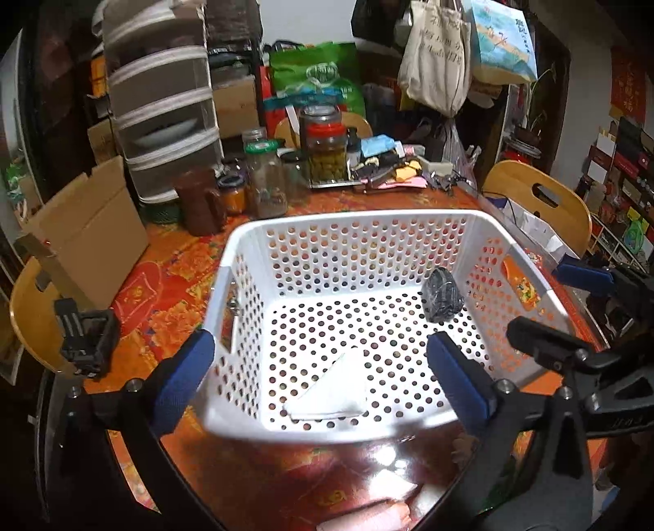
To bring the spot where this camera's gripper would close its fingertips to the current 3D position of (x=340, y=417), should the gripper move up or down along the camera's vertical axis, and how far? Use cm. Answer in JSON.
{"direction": "down", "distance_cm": 11.2}

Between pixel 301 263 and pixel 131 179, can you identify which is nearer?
pixel 301 263

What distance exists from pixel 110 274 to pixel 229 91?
71.8 cm

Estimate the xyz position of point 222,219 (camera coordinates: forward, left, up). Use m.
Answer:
(0.461, 0.191, 0.077)

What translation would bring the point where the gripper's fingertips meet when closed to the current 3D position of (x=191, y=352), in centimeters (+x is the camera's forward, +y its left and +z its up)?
(-4.1, 5.3, -0.4)

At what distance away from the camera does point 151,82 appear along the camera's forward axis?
11.97 inches

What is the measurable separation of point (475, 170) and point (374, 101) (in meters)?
0.53

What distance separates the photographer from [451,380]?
0.08m

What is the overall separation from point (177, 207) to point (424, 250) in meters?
0.49

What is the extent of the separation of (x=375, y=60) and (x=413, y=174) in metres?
0.86

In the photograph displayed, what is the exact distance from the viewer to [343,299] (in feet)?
1.05

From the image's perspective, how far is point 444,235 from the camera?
283mm

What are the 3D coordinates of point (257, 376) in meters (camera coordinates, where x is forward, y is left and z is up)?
(0.233, 0.064, -0.121)

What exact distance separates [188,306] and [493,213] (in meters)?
0.66

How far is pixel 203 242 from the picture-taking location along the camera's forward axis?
1.447 feet

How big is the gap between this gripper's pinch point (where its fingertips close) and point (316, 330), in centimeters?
16.3

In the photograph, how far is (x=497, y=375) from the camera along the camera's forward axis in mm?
217

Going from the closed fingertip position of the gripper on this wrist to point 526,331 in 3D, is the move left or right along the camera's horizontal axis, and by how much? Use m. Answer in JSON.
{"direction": "right", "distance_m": 0.105}

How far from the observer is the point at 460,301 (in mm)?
267

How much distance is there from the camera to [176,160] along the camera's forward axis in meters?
0.43

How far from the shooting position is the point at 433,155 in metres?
0.62

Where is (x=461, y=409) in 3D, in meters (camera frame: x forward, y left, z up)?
(0.069, -0.052, -0.055)

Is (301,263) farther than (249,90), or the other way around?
(249,90)

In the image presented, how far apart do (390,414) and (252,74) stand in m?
1.02

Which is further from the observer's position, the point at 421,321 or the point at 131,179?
the point at 131,179

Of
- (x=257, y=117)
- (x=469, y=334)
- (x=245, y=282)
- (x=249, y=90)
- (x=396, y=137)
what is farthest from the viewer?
(x=396, y=137)

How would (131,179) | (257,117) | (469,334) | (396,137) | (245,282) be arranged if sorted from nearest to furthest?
(245,282) → (469,334) → (131,179) → (257,117) → (396,137)
